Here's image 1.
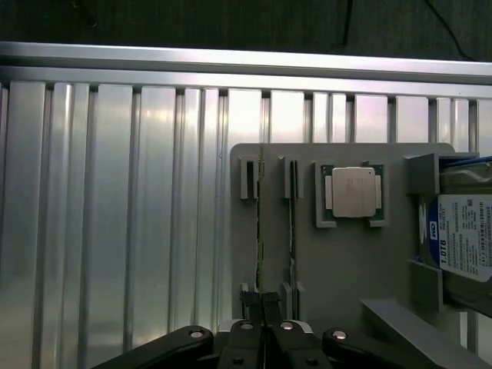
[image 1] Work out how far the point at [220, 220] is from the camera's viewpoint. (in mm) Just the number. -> 277
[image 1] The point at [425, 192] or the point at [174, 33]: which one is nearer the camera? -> point at [425, 192]
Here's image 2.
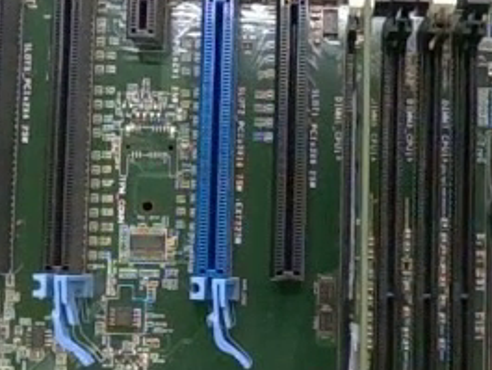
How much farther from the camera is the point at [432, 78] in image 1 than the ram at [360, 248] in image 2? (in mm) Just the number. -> 92
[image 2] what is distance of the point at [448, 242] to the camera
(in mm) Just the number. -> 199
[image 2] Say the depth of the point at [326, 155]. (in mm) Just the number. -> 208
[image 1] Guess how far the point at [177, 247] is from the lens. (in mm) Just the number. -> 274
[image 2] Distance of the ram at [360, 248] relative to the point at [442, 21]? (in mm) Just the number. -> 65
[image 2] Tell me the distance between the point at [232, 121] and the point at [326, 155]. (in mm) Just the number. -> 27
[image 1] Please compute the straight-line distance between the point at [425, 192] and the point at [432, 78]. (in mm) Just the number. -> 122
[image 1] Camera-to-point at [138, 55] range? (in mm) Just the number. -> 277
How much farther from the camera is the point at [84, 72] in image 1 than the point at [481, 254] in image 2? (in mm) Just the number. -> 77
